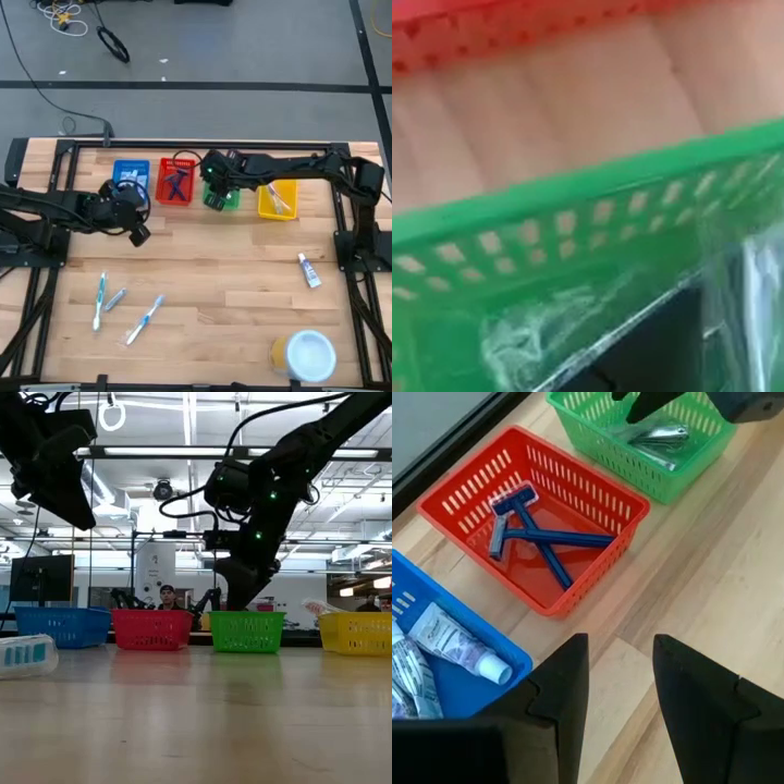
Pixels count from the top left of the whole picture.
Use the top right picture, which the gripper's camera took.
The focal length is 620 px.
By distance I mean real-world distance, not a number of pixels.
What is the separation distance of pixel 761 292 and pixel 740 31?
0.241 ft

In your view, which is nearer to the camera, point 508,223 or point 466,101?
point 508,223

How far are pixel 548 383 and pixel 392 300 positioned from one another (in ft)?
0.129

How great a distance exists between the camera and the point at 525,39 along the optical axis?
0.159 metres

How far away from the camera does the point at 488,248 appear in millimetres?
120

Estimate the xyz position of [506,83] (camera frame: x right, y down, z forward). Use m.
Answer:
(-0.019, -0.028, 0.165)

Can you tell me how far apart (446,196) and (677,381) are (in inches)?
3.90

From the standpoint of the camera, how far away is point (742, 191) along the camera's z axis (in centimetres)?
14.0

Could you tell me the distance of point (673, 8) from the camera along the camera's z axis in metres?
0.169

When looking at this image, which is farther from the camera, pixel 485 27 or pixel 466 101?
pixel 466 101

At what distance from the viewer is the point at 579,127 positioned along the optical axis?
165mm

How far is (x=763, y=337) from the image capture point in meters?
0.146

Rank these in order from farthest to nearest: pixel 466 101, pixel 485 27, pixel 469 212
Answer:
1. pixel 466 101
2. pixel 485 27
3. pixel 469 212

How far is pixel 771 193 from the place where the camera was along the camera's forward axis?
15.0 cm

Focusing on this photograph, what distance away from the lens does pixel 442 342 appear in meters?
0.152

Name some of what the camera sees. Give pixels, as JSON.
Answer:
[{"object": "clear plastic packet", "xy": [754, 310]}]

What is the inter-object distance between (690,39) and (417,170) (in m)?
0.077

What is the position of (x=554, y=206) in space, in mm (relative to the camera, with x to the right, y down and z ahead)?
(-5, 2, 107)
